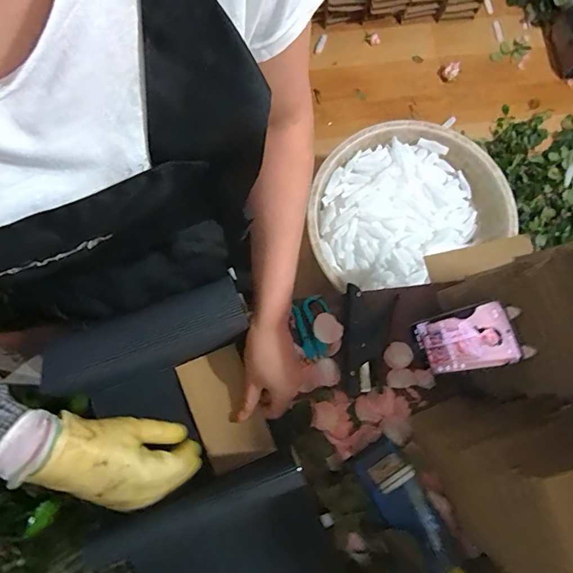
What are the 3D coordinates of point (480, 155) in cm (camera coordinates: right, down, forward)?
(53.5, -36.1, 116.5)

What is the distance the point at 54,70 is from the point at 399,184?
112.3cm

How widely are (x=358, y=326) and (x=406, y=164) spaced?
79.1cm

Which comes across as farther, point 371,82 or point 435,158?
point 371,82

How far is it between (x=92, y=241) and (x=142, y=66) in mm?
126

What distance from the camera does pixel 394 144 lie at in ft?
4.055

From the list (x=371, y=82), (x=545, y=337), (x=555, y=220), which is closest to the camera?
(x=545, y=337)

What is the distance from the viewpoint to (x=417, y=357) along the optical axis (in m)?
0.596

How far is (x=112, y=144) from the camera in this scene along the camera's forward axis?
228mm

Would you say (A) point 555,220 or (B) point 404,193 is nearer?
(B) point 404,193

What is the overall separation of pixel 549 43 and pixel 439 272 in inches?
55.59

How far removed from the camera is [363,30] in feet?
5.547

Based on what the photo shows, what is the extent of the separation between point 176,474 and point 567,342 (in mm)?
403

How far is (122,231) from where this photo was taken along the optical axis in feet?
0.982

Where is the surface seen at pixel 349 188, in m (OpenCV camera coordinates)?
(0.180, -0.282, 1.210)

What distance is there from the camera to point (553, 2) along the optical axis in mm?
1603

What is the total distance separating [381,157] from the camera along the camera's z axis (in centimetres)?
122.4

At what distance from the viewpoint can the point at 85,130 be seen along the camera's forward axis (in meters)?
0.216

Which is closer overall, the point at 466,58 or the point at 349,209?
the point at 349,209

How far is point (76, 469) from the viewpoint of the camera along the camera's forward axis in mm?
371

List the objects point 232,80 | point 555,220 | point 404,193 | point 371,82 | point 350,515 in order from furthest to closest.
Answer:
point 371,82
point 555,220
point 404,193
point 350,515
point 232,80

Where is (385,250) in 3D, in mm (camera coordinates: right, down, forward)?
(278, -102, 1188)

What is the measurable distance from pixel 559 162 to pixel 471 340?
142.0cm
